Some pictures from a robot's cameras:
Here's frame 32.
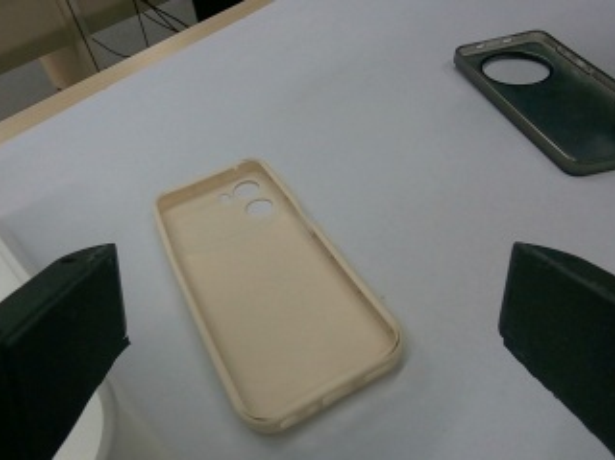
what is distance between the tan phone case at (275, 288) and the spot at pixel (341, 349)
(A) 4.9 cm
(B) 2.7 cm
A
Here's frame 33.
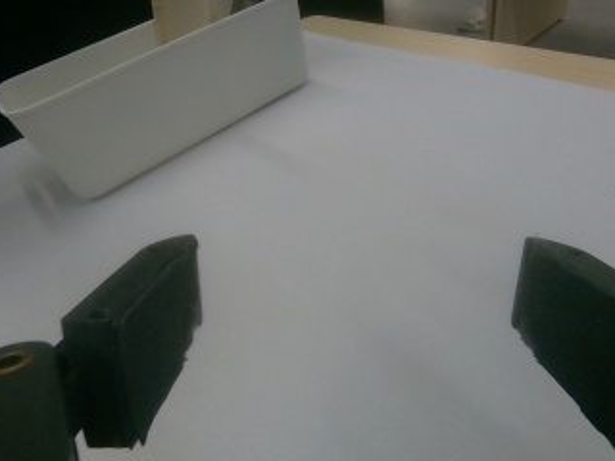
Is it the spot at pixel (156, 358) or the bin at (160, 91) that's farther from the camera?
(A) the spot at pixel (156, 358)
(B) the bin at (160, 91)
B
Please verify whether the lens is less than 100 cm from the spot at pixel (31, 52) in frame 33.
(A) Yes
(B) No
A
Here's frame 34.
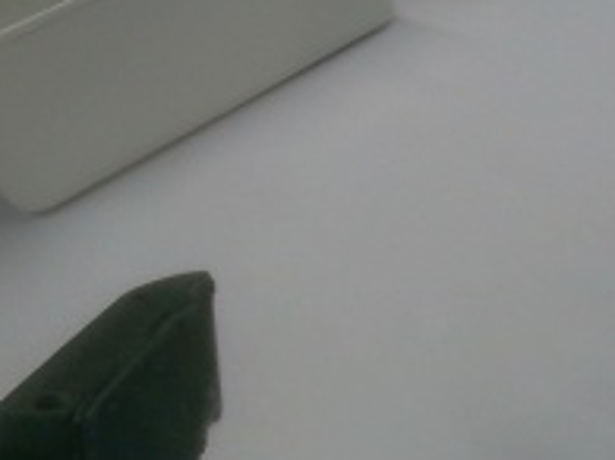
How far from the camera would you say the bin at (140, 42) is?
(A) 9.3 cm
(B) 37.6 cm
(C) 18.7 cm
B
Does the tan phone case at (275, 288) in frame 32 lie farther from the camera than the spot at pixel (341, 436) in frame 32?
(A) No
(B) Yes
B
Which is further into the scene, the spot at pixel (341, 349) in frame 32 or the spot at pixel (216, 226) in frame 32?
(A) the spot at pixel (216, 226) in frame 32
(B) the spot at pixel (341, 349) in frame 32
A
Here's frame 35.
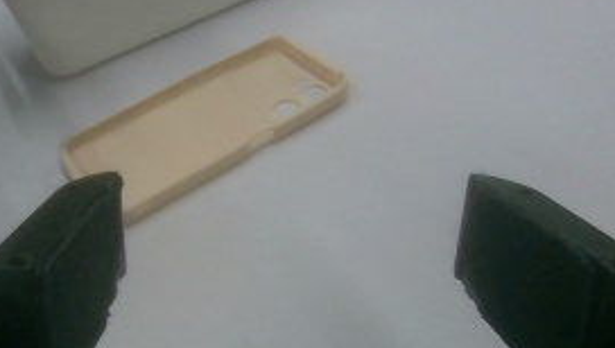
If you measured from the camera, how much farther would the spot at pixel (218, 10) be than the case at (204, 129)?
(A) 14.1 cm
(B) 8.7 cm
B
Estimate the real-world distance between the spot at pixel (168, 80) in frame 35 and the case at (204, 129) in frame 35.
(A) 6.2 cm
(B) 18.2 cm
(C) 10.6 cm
A
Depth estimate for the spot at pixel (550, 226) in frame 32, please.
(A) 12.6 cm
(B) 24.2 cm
B
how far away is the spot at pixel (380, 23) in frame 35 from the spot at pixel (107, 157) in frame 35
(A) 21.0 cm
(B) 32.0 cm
A
